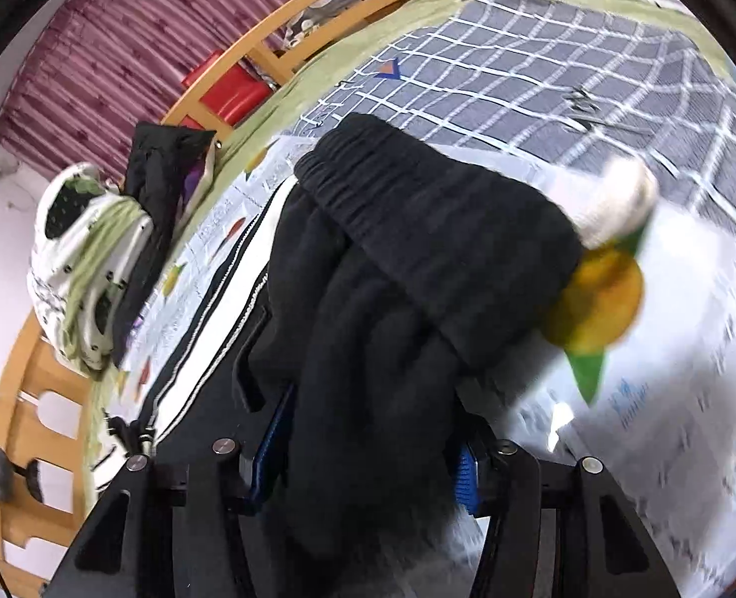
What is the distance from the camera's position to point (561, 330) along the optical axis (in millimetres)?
96

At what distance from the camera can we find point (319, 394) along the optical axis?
0.097 m

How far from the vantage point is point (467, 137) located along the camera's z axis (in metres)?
0.184

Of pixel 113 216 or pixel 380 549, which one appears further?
pixel 113 216

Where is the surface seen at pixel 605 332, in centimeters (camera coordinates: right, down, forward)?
(8.5, 1.1, 8.5)

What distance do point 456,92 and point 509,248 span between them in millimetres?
219

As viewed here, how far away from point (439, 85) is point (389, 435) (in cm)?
30.1

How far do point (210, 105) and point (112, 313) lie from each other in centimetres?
164.5

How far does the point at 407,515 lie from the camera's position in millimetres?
98

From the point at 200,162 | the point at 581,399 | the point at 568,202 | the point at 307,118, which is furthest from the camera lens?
the point at 200,162

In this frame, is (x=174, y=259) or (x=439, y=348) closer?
(x=439, y=348)

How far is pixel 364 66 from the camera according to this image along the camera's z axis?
1.408 feet

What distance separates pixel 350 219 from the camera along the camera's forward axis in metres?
0.112

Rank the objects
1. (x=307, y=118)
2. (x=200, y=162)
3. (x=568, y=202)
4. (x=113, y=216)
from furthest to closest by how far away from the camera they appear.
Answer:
(x=200, y=162) > (x=113, y=216) > (x=307, y=118) > (x=568, y=202)

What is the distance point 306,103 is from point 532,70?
1.562ft

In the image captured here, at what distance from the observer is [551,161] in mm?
133

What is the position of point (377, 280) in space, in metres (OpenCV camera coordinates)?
(0.003, -0.006, 0.103)

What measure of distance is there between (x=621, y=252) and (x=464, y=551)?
0.419ft

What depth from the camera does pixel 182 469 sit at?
0.065 meters

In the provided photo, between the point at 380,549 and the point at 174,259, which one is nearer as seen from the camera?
the point at 380,549

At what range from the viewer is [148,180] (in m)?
0.574

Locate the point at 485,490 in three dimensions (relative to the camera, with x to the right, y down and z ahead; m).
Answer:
(0.030, 0.048, 0.062)

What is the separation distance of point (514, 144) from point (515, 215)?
0.338 ft
